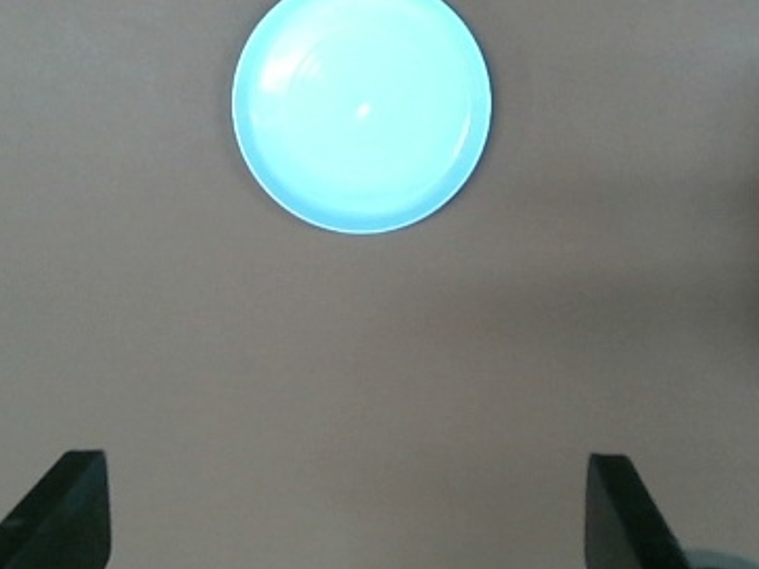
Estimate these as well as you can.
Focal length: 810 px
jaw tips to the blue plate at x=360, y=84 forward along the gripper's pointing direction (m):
0.44
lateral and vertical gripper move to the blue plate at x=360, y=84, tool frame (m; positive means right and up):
[-0.02, 0.10]
